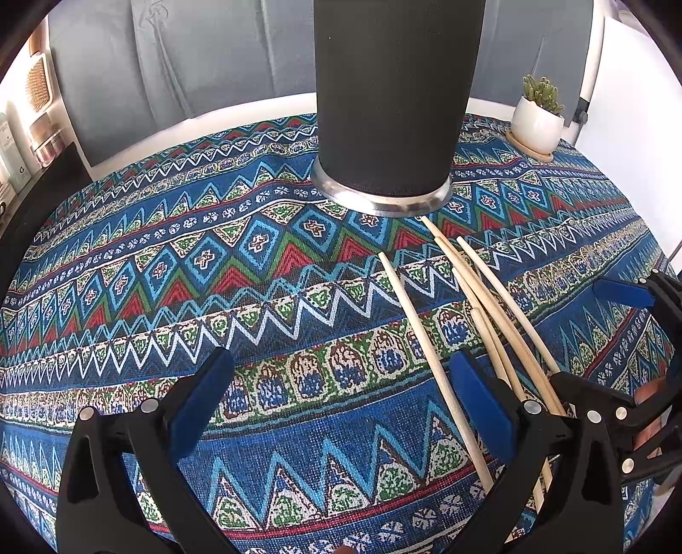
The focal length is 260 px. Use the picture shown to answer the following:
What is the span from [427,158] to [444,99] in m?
0.042

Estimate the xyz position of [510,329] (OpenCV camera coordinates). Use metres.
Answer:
(0.091, 0.027, 0.117)

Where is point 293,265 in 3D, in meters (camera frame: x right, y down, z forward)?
(-0.026, -0.007, 0.146)

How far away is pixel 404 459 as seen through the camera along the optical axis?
0.294ft

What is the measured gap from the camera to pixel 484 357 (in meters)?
0.115

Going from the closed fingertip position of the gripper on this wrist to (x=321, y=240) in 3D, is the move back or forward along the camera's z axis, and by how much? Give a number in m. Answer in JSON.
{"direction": "forward", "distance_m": 0.028}

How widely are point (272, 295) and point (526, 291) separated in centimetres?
15.5

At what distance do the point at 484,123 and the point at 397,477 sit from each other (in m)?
0.436

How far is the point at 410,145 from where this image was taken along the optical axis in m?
0.141

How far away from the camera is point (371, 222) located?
0.561 feet

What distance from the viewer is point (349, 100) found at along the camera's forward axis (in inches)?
4.98

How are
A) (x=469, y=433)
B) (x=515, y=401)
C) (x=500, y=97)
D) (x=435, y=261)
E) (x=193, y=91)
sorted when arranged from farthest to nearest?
(x=500, y=97), (x=193, y=91), (x=435, y=261), (x=469, y=433), (x=515, y=401)

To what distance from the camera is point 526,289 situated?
138 mm

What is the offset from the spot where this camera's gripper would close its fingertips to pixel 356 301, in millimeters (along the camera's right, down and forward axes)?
(9, -23, 4)

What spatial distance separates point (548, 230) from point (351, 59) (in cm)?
20.3

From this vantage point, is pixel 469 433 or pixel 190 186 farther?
pixel 190 186

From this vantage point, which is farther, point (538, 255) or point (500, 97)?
point (500, 97)

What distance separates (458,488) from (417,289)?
10.6 centimetres

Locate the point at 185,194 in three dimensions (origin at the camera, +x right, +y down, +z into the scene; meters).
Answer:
(-0.137, -0.074, 0.196)

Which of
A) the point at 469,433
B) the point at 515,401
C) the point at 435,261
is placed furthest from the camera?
the point at 435,261

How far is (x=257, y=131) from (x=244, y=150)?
43 millimetres

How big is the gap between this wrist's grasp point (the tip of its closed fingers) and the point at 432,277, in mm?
65

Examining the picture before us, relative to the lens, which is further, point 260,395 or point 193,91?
point 193,91

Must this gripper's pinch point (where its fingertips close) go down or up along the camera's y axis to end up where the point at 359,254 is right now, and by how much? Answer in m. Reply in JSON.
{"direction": "up", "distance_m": 0.049}

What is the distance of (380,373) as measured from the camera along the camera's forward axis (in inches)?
4.43

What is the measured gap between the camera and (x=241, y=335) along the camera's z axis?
123mm

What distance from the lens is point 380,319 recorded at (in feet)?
0.422
